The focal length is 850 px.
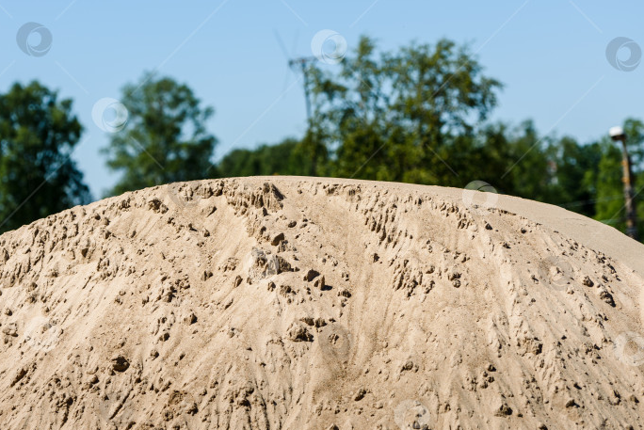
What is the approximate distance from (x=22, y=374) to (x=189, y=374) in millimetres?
3225

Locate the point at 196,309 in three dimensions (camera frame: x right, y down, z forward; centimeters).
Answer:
(-204, 153, 1382)

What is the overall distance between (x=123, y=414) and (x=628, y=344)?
783cm

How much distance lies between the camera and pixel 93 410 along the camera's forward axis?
1277cm

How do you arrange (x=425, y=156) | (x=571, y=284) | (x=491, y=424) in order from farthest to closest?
(x=425, y=156), (x=571, y=284), (x=491, y=424)

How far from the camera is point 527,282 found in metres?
13.7

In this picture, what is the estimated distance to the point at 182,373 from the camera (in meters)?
12.9

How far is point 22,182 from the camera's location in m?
45.4

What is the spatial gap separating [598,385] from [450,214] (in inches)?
151

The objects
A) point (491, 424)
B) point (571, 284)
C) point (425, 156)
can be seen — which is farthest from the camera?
point (425, 156)

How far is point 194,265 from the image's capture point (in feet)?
47.5

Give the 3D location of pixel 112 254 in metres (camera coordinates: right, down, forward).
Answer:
(-3.77, 0.71, 15.25)

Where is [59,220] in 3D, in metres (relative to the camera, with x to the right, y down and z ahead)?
(-5.12, 0.11, 16.55)

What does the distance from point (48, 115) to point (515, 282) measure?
39404 mm

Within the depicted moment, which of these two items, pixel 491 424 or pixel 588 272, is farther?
pixel 588 272

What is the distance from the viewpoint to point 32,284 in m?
15.8

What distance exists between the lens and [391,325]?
1325 centimetres

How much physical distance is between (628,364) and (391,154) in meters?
26.6

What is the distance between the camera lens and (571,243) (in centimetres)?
1512

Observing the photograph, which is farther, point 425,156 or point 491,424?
point 425,156

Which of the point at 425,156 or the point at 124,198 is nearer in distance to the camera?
the point at 124,198

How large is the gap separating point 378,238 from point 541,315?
2967mm

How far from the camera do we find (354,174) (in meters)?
39.1
